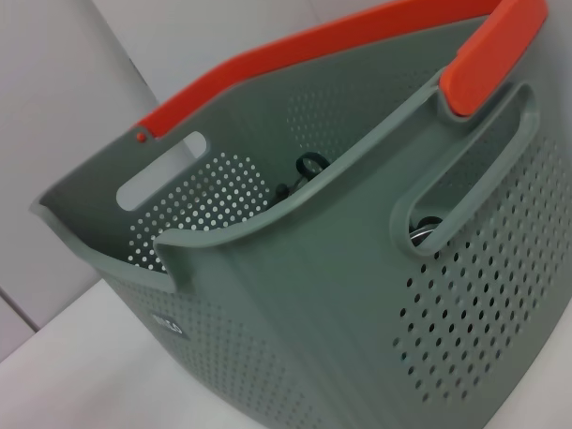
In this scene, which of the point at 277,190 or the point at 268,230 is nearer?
the point at 268,230

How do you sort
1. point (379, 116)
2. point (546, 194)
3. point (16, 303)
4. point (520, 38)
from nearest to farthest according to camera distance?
1. point (520, 38)
2. point (546, 194)
3. point (379, 116)
4. point (16, 303)

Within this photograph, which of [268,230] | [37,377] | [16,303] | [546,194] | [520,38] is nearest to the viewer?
[268,230]

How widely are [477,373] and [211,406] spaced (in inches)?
9.37

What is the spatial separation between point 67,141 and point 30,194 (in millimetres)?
85

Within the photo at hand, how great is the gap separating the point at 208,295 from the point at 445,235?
114 mm

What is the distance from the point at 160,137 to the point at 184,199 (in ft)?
0.206

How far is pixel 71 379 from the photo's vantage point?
0.610 metres

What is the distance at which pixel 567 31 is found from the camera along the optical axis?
36.1 cm

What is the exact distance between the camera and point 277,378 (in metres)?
0.295

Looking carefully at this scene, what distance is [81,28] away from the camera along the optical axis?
76.9 cm

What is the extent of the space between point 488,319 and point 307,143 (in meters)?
0.303

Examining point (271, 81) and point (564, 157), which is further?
point (271, 81)

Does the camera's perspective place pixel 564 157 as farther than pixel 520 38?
Yes

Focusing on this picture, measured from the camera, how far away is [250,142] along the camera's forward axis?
57.7 cm

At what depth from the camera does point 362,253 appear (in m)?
0.236

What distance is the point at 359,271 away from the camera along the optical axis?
237 mm

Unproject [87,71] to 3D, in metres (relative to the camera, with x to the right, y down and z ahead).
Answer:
(-0.267, -0.193, 0.778)

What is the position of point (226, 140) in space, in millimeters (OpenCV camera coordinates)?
(-60, -74, 571)

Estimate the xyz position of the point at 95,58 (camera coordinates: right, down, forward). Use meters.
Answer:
(-0.258, -0.211, 0.782)

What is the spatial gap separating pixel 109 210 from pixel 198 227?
8.9cm

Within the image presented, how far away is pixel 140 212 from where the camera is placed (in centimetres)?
53.2

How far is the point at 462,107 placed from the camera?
0.244 metres
